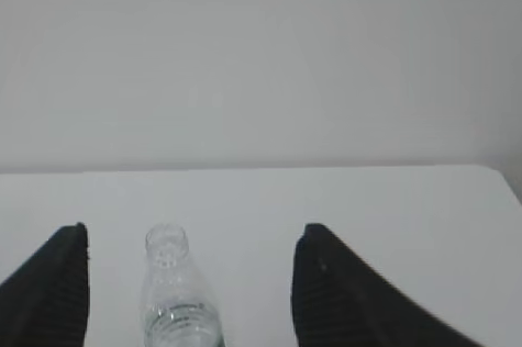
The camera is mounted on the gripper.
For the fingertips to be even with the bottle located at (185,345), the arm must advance 7.2 inches.
